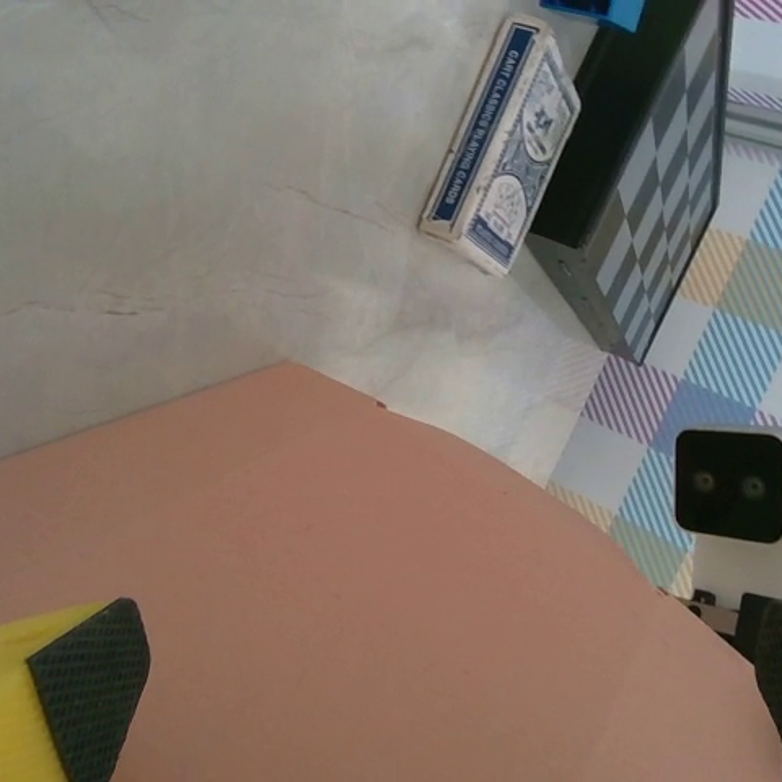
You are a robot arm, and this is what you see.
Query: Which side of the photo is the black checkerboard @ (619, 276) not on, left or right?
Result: left
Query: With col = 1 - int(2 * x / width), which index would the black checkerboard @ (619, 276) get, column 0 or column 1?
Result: column 0
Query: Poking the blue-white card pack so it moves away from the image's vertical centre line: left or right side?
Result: left
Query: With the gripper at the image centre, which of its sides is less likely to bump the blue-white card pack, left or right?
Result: left
